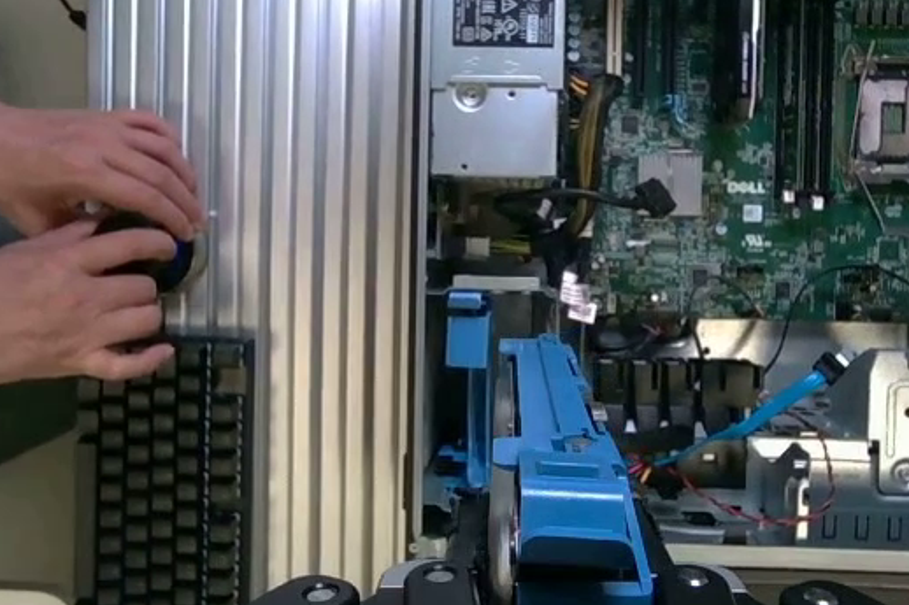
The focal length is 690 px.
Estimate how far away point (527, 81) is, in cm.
34.3
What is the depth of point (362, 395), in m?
0.523
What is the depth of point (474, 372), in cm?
38.3
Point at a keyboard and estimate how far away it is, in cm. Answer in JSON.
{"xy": [162, 495], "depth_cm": 49.1}
